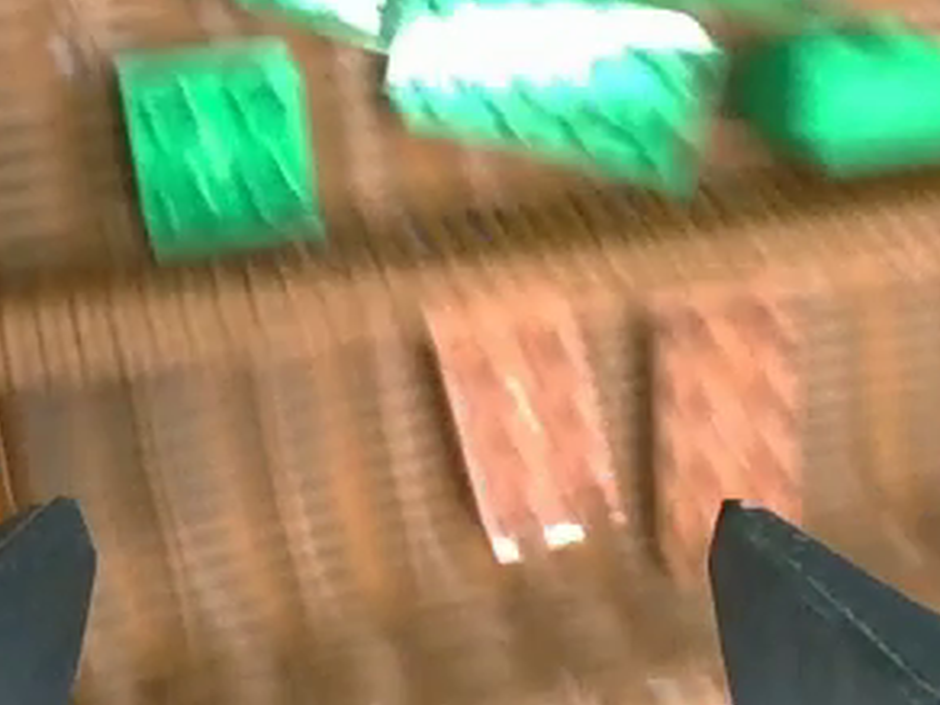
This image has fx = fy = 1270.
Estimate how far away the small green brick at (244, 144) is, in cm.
24.4
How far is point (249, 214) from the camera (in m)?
0.25
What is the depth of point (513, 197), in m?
0.27
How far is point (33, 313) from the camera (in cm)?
21.2
